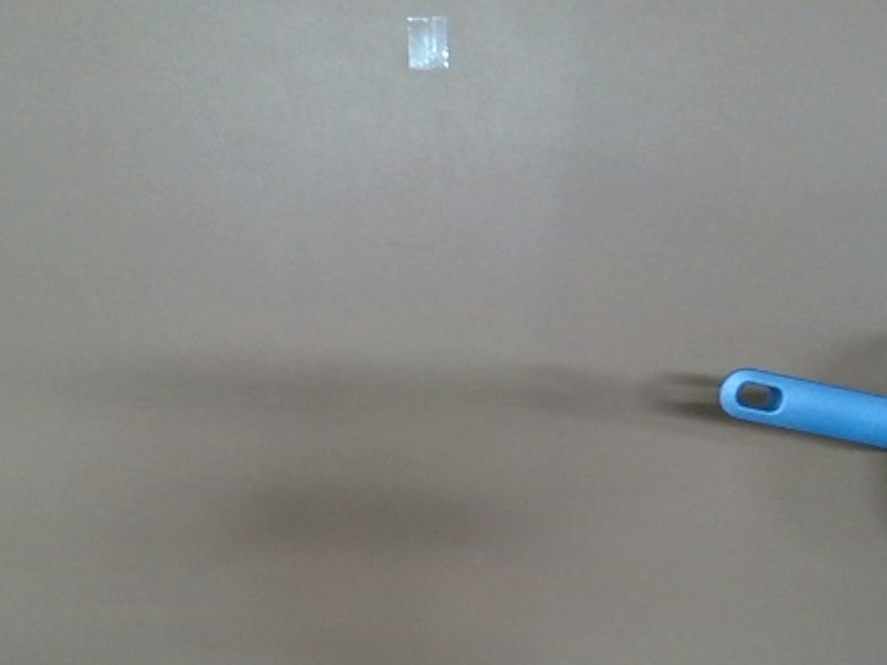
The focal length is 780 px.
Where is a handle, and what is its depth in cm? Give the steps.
Position in the image: (755, 395)
Opposite edges: (833, 437), (841, 389)
Size in the image = √((841 - 833)² + (437 - 389)²) = 49 px
True size ≈ 2.8 cm
Depth = focal length × true size / size in the image = 780 × 2.8 / 49 = 44.6 cm
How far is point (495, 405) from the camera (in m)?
0.537
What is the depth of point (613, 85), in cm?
49.0
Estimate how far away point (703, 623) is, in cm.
58.1
